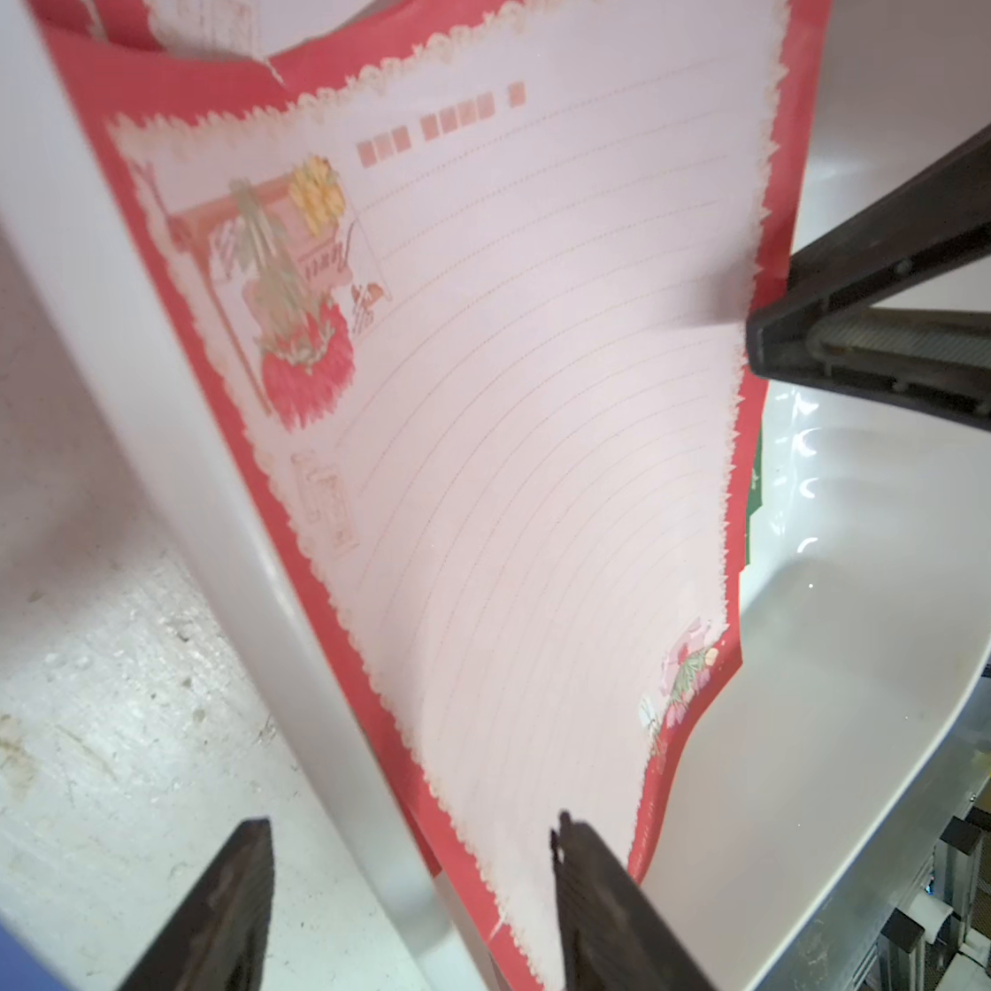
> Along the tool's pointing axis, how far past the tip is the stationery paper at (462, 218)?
6.7cm more.
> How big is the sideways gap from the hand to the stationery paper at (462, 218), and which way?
That's 1.0cm to the right.
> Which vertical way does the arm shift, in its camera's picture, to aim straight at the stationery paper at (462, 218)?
That's a move up.
